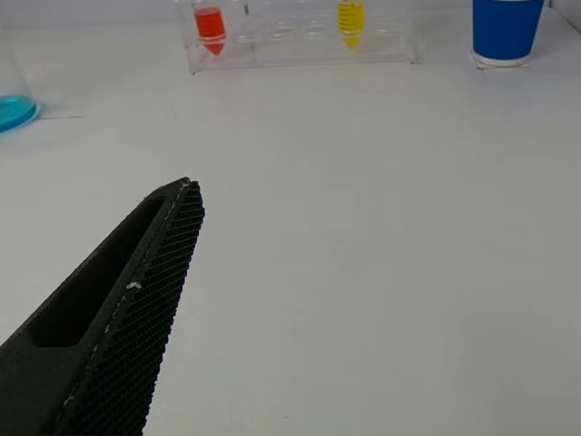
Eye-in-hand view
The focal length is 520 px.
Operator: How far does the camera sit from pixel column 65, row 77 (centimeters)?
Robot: approx. 58.3 centimeters
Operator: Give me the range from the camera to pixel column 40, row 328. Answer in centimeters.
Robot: approx. 8.6 centimeters
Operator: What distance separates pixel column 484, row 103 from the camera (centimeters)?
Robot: approx. 44.0 centimeters
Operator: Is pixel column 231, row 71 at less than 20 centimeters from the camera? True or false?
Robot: false
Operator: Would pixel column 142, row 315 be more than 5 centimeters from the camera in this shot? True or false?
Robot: true
